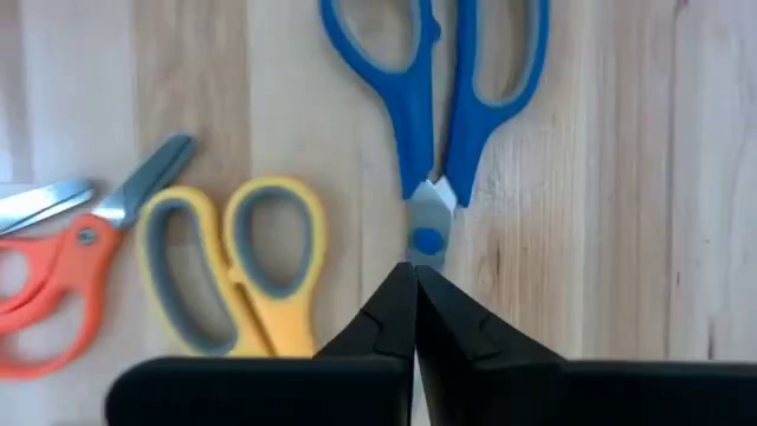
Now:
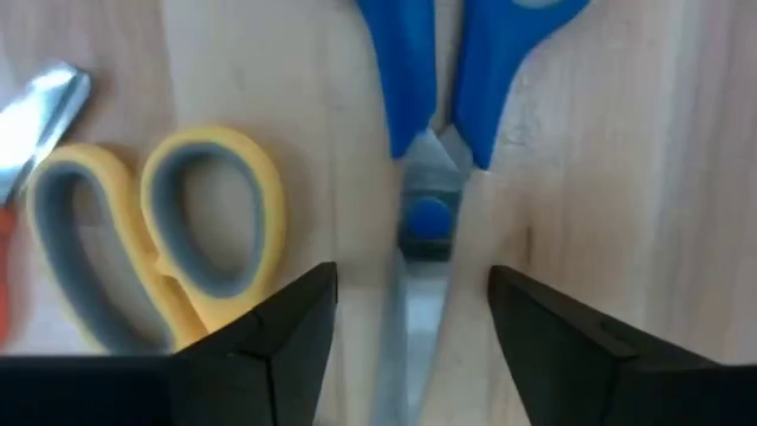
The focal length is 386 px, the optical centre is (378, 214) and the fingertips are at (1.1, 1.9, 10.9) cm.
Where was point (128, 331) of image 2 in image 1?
[196, 327]
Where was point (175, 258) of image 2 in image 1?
[246, 270]
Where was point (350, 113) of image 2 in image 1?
[374, 168]
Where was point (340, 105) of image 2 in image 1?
[367, 163]
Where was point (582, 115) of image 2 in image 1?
[529, 173]
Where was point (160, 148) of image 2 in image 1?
[241, 190]
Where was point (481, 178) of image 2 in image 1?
[463, 214]
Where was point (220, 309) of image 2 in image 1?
[278, 308]
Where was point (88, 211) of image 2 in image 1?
[178, 234]
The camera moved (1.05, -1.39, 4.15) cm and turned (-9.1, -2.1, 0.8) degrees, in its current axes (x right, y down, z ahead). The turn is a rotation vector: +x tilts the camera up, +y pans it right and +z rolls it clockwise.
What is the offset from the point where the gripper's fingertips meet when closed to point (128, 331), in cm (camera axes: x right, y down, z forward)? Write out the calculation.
In image 1: (196, 327)
Lens distortion: small
With the camera's turn undone = (196, 327) rotated by (9.1, 2.1, -0.8) degrees = (220, 264)
Disparity in x = 220 - 128 = 92 px
Pixels from centre = 220 - 378 = -158 px
Depth = (focal length * move right - pixels from centre * move ahead) / disparity = (386 * 1.05 - (-158) * 4.15) / 92 = (405.3 - (-655.7)) / 92 = 1061 / 92 = 11.5 cm
Right of the camera = (x - centre x) * depth / focal length = (128 - 378) * 11.5 / 386 = -7.4 cm
Down from the camera = (y - centre y) * depth / focal length = (331 - 214) * 11.5 / 386 = 3.5 cm
From the fingertips = (right, down, depth) - fingertips = (-7.4, 3.5, 11.5) - (1.1, 1.9, 10.9) = (-8.5, 1.6, 0.6) cm
Would closing now pinch that exact spot? no
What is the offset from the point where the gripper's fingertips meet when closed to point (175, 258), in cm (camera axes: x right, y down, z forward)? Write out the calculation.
In image 1: (246, 270)
Lens distortion: small
With the camera's turn undone = (246, 270) rotated by (9.1, 2.1, -0.8) degrees = (263, 210)
Disparity in x = 263 - 175 = 88 px
Pixels from centre = 263 - 378 = -115 px
Depth = (focal length * move right - pixels from centre * move ahead) / disparity = (386 * 1.05 - (-115) * 4.15) / 88 = (405.3 - (-477.25)) / 88 = 882.55 / 88 = 10.0 cm
Right of the camera = (x - centre x) * depth / focal length = (175 - 378) * 10.0 / 386 = -5.3 cm
Down from the camera = (y - centre y) * depth / focal length = (258 - 214) * 10.0 / 386 = 1.1 cm
From the fingertips = (right, down, depth) - fingertips = (-5.3, 1.1, 10.0) - (1.1, 1.9, 10.9) = (-6.4, -0.8, -0.9) cm
Would closing now pinch that exact spot? no
